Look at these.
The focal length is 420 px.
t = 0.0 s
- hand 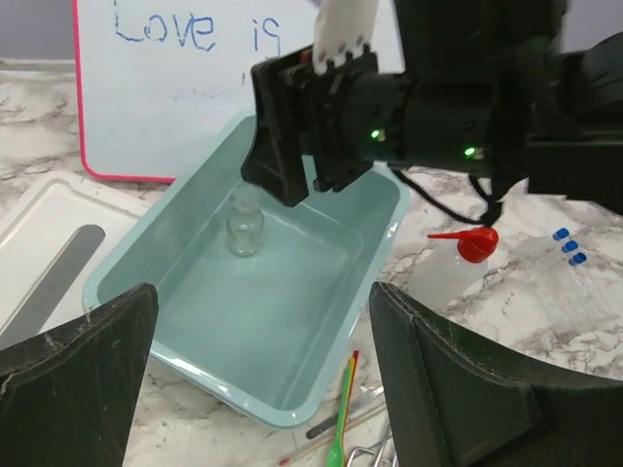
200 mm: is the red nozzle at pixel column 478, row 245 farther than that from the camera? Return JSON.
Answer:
{"answer": true}
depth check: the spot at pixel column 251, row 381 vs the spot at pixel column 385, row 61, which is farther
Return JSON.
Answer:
{"answer": "spot at pixel column 385, row 61"}
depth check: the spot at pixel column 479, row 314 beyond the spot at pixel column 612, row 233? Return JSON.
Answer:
{"answer": false}
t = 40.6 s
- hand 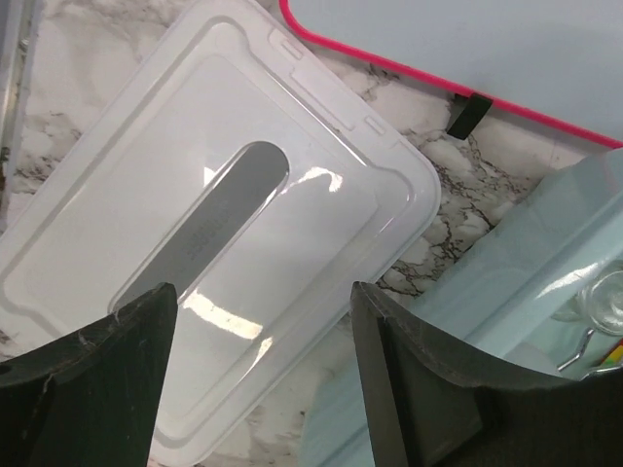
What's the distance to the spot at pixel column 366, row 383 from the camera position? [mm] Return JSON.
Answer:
{"answer_mm": 126}
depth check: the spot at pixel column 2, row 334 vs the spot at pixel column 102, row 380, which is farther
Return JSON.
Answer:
{"answer": "spot at pixel column 2, row 334"}
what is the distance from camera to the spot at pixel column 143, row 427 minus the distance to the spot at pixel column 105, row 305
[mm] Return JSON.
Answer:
{"answer_mm": -191}
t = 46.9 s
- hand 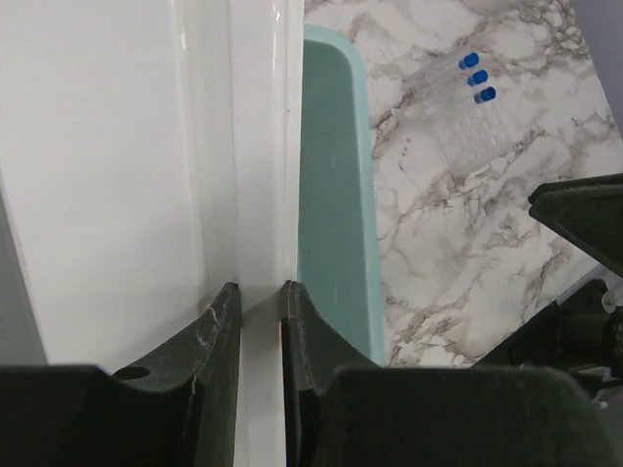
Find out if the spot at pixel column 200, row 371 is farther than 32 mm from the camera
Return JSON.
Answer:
{"answer": true}
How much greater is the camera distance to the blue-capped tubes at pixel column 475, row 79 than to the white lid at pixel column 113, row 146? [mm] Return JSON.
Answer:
{"answer_mm": 292}
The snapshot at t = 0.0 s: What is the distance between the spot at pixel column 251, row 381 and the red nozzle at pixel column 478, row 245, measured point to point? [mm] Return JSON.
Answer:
{"answer_mm": 283}
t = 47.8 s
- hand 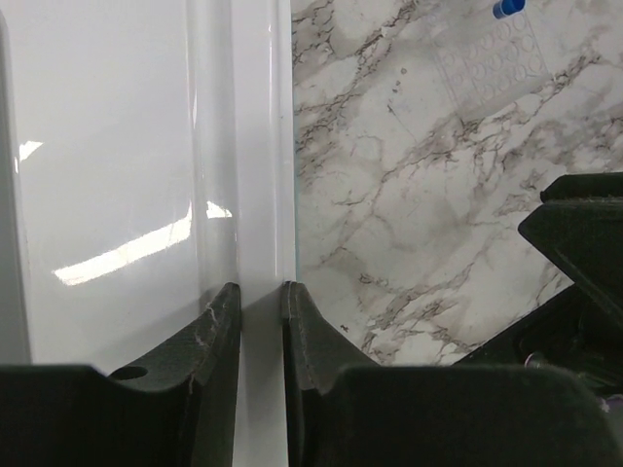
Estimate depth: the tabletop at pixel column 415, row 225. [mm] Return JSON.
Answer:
{"answer_mm": 390}
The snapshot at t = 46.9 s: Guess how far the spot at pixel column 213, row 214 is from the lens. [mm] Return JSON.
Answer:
{"answer_mm": 154}
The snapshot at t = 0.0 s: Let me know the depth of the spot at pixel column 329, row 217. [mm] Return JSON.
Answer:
{"answer_mm": 545}
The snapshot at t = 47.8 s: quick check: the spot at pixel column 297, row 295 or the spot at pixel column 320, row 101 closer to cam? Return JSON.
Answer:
{"answer": "spot at pixel column 297, row 295"}
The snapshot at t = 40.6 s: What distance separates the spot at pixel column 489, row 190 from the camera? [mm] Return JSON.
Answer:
{"answer_mm": 298}
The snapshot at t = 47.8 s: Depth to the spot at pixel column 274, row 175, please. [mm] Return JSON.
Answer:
{"answer_mm": 139}
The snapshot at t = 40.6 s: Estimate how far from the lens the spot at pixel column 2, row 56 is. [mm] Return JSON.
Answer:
{"answer_mm": 299}
